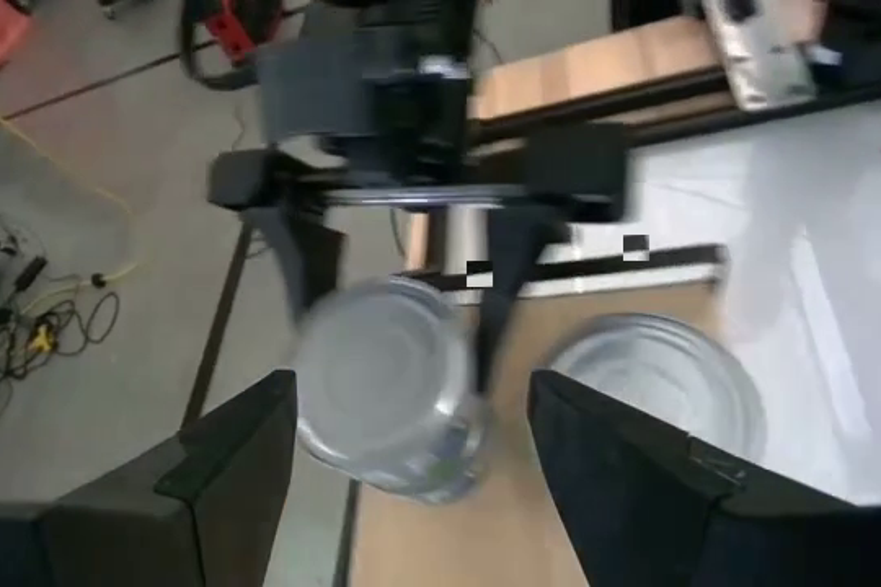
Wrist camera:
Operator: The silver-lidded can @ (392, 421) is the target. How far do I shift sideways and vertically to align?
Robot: It needs 0.0 inches to the left and 2.1 inches down.
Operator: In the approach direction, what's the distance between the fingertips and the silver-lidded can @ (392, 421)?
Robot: Around 2.8 inches to go.
